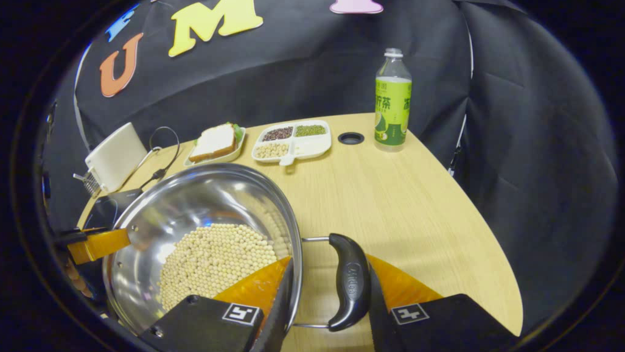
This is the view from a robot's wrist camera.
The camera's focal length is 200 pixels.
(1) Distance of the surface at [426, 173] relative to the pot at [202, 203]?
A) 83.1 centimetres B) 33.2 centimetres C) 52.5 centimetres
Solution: B
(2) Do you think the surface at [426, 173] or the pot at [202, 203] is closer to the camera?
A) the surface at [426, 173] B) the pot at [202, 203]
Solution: B
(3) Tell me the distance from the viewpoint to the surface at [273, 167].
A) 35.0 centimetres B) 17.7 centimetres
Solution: A
